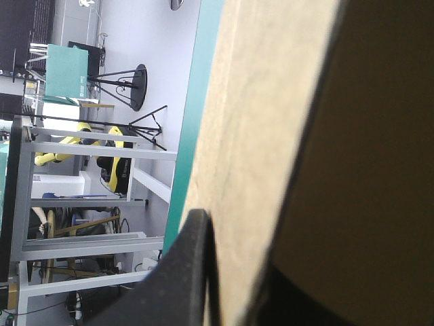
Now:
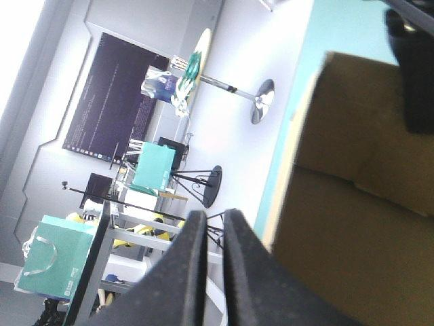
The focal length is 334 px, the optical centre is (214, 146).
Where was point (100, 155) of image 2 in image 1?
[0, 71]
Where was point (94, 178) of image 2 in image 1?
[1, 97]
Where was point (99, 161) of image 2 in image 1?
[0, 78]
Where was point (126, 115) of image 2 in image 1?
[20, 17]
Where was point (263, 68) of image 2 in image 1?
out of view
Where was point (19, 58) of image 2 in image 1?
out of view
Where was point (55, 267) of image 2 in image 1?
out of view
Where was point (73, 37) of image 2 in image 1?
out of view
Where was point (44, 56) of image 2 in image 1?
out of view
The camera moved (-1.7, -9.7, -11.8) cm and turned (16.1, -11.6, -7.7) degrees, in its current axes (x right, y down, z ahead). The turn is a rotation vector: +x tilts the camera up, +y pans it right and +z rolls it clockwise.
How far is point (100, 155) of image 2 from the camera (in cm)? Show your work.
In image 1: (0, 71)
Lens distortion: small
Corrected for the turn = (0, 71) rotated by (-16.1, 11.6, 7.7) degrees = (95, 148)
Shift in y = 148 - 155 = -7 px, too small to triangulate
Depth by eye ~ 471.6 cm
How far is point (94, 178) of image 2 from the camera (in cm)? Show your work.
In image 1: (1, 97)
Lens distortion: small
Corrected for the turn = (1, 97) rotated by (-16.1, 11.6, 7.7) degrees = (89, 171)
Shift in y = 171 - 178 = -7 px, too small to triangulate
Depth by eye ~ 449.8 cm
